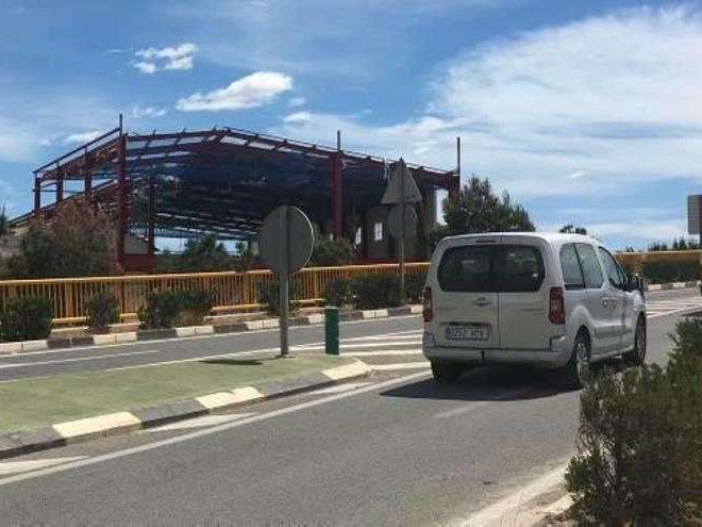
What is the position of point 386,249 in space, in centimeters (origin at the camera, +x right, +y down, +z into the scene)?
(276, -107, 7127)

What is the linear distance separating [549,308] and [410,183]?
40.1ft

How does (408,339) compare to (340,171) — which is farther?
(340,171)

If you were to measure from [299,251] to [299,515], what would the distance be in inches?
291

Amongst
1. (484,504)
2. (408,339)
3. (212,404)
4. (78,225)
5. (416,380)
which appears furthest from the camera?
(78,225)

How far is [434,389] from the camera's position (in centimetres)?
1111

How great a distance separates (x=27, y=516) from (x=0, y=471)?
1542mm

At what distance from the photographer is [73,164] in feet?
174

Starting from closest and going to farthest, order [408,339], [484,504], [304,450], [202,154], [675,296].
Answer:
1. [484,504]
2. [304,450]
3. [408,339]
4. [675,296]
5. [202,154]

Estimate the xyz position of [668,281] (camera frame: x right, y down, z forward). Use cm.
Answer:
(1271, 72, 3671)

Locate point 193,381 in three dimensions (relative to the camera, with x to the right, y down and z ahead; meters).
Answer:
(-1.87, 1.40, 10.99)

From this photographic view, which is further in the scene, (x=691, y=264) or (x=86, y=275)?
(x=691, y=264)

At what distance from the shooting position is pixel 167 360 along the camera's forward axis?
1416cm

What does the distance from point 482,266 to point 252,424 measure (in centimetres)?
356

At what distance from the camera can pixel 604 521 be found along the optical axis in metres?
4.83

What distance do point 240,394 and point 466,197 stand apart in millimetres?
40310

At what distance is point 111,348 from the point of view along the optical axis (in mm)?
16750

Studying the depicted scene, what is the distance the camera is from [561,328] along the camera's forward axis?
414 inches

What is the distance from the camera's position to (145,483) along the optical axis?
6.62 meters

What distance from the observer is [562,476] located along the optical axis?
6665 mm

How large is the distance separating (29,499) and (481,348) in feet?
19.6

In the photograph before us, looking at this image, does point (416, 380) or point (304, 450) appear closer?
point (304, 450)

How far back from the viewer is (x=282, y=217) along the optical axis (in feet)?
42.6
